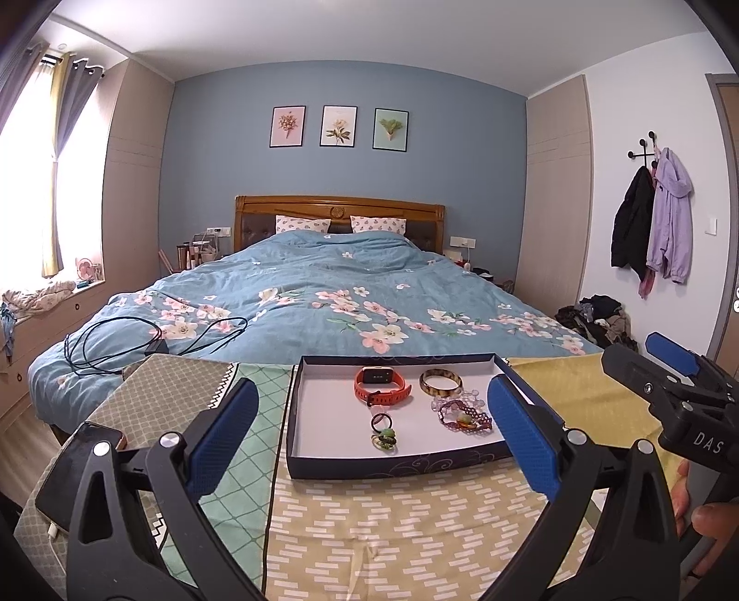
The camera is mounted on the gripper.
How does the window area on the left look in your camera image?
Very bright and overexposed
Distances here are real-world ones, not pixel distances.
Give me the direct distance from point column 259, row 320 to point column 489, row 263.
roughly 2.38 m
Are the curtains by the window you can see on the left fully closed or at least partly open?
They are at least partly open, with bright daylight coming in.
what is distance between point column 199, row 186 and the blue floral cover at pixel column 300, row 296
roughly 2.15 m
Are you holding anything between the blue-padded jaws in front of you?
No, the jaws are open and there is nothing gripped between them.
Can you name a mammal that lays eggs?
The platypus
